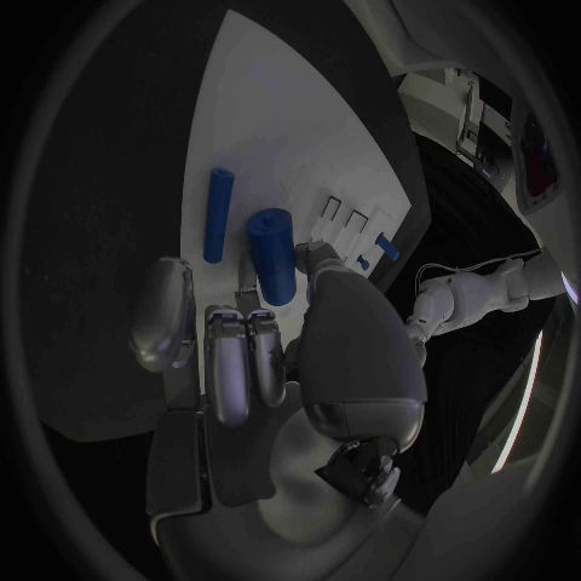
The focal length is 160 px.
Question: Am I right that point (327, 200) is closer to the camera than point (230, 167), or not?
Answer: No.

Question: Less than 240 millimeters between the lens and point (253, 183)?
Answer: Yes.

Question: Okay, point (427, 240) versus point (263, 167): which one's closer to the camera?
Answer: point (263, 167)

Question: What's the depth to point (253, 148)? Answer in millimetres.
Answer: 89

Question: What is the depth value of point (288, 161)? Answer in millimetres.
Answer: 107

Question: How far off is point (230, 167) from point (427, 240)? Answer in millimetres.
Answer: 1302

